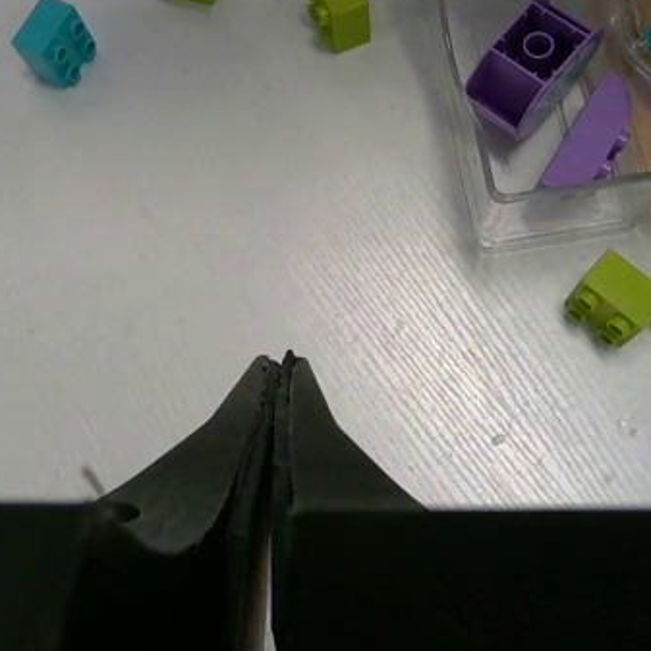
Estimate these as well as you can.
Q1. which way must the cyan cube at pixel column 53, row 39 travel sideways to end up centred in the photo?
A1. right

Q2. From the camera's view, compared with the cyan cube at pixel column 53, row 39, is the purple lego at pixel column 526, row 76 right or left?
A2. right

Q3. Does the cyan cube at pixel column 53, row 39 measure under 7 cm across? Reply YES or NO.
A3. YES

